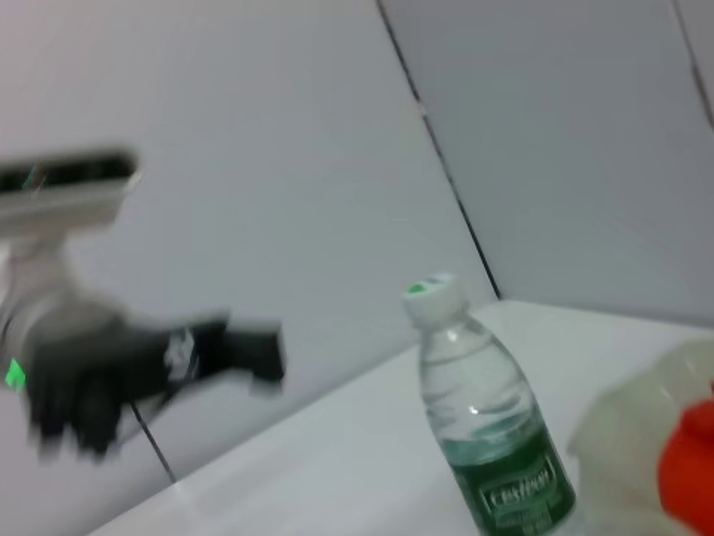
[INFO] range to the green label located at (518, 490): 479 mm
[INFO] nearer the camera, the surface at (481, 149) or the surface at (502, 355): the surface at (502, 355)
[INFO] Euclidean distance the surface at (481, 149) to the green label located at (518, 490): 479 mm
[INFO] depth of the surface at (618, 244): 766 mm
